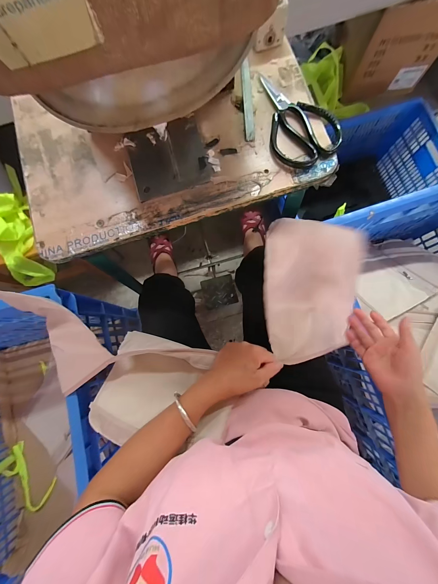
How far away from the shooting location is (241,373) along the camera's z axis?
35.6 cm

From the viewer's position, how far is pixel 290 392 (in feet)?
1.37

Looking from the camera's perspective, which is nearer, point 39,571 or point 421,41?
point 39,571

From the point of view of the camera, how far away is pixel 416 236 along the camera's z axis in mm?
984

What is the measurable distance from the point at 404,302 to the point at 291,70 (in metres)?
0.70

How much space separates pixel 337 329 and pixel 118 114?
54.5 centimetres

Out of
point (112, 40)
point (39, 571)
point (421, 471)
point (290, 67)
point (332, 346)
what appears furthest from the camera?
point (332, 346)

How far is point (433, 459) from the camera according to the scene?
1.110 feet

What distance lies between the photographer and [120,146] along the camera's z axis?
38.3 cm

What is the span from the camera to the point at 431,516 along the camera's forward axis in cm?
20.5

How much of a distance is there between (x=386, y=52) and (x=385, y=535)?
124.3 cm

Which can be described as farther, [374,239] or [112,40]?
[374,239]

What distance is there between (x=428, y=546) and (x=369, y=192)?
4.012ft

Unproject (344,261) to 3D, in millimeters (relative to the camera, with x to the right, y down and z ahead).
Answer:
(279, -68, 521)

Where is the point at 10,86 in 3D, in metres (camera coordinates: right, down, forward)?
(-0.147, -0.145, 0.165)

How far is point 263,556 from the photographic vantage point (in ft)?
0.51

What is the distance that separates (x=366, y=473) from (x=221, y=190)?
386 millimetres

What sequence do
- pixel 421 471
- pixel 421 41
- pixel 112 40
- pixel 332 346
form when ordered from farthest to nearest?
pixel 421 41 → pixel 332 346 → pixel 421 471 → pixel 112 40

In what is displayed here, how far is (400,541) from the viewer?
170 mm

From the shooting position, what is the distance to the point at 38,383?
0.96 meters

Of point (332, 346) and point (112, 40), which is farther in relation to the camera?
point (332, 346)

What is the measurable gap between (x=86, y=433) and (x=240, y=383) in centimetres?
38.6

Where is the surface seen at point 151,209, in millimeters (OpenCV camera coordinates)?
(-105, -129, 366)
